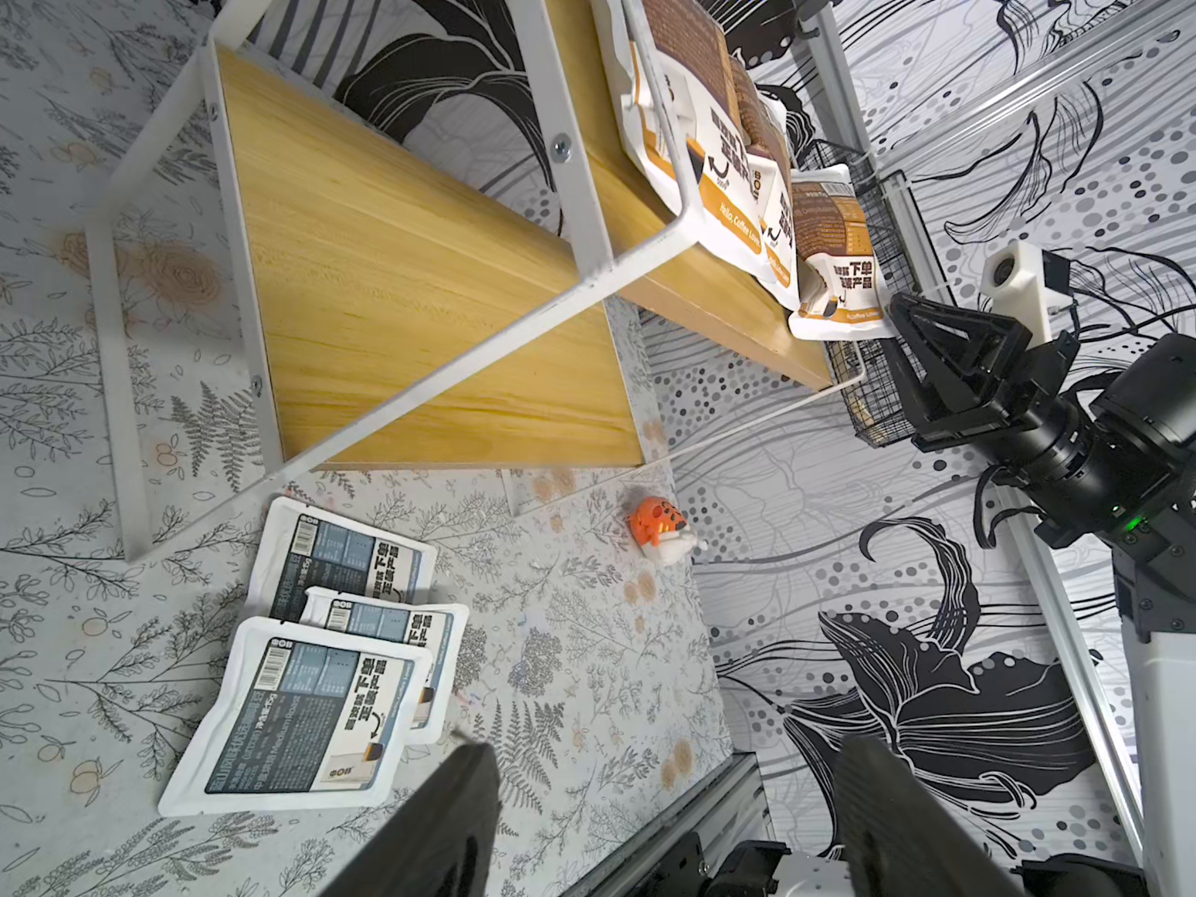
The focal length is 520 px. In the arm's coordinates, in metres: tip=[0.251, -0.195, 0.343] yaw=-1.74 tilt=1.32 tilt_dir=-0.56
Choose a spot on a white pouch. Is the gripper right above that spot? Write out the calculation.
White pouch: at (293, 744)
Going straight down, the gripper lands at: (63, 834)
Offset right in the image ≈ 0.079 m
Offset up in the image ≈ 0.045 m
Image right, in the arm's axes = (cos(yaw), sin(yaw)) = (cos(-1.74), sin(-1.74)) = (-0.168, -0.986)
Image up, in the arm's axes = (-sin(yaw), cos(yaw)) = (0.986, -0.168)
Move = offset right × image right + offset up × image up = 0.079 × (-0.168, -0.986) + 0.045 × (0.986, -0.168) = (0.031, -0.085) m
Goal = tip + move = (0.251, -0.195) + (0.031, -0.085) = (0.282, -0.280) m
Length of the move = √(0.031² + (-0.085)²) = 0.090 m
Lined up (within 0.02 m)? 0.090 ≥ 0.02, so no
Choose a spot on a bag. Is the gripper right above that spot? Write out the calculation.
Bag: at (844, 291)
Going straight down, the gripper lands at: (63, 834)
Offset right in the image ≈ 0.148 m
Offset up in the image ≈ 0.266 m
Image right, in the arm's axes = (cos(yaw), sin(yaw)) = (cos(-1.74), sin(-1.74)) = (-0.168, -0.986)
Image up, in the arm's axes = (-sin(yaw), cos(yaw)) = (0.986, -0.168)
Move = offset right × image right + offset up × image up = 0.148 × (-0.168, -0.986) + 0.266 × (0.986, -0.168) = (0.237, -0.191) m
Goal = tip + move = (0.251, -0.195) + (0.237, -0.191) = (0.488, -0.386) m
Length of the move = √(0.237² + (-0.191)²) = 0.304 m
Lined up (within 0.02 m)? 0.304 ≥ 0.02, so no
